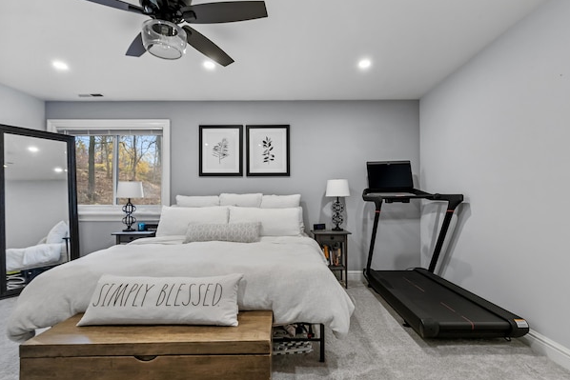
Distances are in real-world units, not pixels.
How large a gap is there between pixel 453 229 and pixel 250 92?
2.99 meters

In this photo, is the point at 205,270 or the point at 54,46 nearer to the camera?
the point at 205,270

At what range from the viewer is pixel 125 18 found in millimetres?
2351

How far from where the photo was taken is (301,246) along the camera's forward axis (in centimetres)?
274

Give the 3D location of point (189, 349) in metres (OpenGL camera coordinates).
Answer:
(-0.49, -0.81, -1.49)

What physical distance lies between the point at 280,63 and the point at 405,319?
270cm

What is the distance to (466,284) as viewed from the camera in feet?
10.0

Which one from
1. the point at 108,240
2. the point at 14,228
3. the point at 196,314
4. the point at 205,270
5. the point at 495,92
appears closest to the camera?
the point at 196,314

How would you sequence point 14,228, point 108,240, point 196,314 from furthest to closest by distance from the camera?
point 108,240
point 14,228
point 196,314

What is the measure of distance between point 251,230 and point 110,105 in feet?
9.70

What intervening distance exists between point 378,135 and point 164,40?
3.21 metres

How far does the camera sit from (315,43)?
2.69 m

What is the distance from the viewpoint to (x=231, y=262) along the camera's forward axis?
6.87 ft

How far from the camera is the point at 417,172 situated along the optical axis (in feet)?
13.9

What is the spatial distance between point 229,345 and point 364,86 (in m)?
3.31

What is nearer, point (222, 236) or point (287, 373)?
point (287, 373)

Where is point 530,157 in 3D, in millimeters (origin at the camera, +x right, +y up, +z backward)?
(1905, 250, -2277)

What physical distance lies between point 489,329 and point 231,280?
6.25 ft

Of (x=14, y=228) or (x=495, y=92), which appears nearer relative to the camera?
(x=495, y=92)

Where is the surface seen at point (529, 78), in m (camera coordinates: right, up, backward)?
(1.91, 0.87, -2.30)

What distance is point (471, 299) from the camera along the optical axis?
2600mm

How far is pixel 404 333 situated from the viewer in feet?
8.07

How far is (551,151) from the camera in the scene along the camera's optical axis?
2.10 meters
